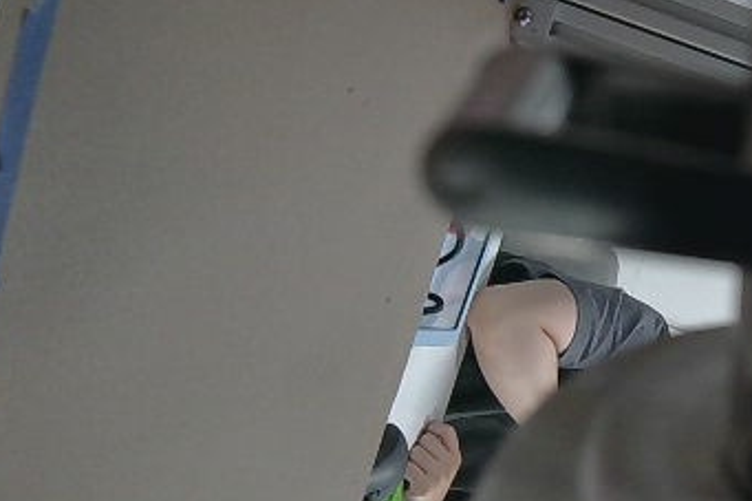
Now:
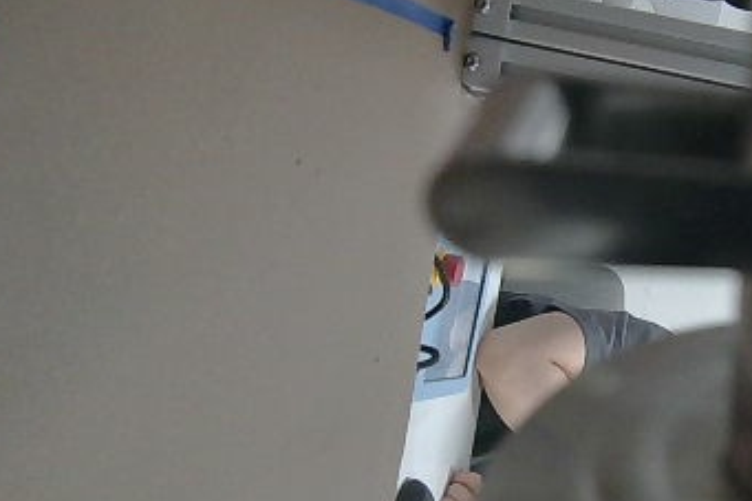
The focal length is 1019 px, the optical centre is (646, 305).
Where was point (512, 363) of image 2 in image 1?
[502, 323]
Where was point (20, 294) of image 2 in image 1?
[78, 179]
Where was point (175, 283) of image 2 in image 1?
[218, 192]
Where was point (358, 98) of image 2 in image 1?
[412, 34]
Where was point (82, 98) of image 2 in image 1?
out of view
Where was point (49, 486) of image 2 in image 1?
[73, 376]
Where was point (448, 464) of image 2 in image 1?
[425, 413]
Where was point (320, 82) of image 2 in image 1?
[381, 13]
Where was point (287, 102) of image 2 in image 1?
[349, 28]
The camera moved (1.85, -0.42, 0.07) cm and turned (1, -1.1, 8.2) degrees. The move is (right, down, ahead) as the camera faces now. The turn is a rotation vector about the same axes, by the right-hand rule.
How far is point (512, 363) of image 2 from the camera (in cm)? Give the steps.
Match in image 1: (502, 323)
Lens distortion: small
With the camera's turn undone = (502, 323) rotated by (-1, 1.1, -8.2) degrees = (527, 360)
Shift in x = 527 - 512 = 15 px
Pixels from centre = 527 - 646 = -119 px
Depth = (focal length * move right - pixels from centre * move ahead) / shift = (1019 * 1.85 - (-119) * 0.07) / 15 = (1885.15 - (-8.33)) / 15 = 1893.48 / 15 = 126.2 cm
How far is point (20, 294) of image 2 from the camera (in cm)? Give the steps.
Match in image 1: (78, 179)
Lens distortion: small
With the camera's turn undone = (78, 179) rotated by (-1, 1.1, -8.2) degrees = (93, 278)
Shift in x = 93 - 20 = 73 px
Pixels from centre = 93 - 646 = -553 px
Depth = (focal length * move right - pixels from centre * move ahead) / shift = (1019 * 1.85 - (-553) * 0.07) / 73 = (1885.15 - (-38.71)) / 73 = 1923.86 / 73 = 26.4 cm
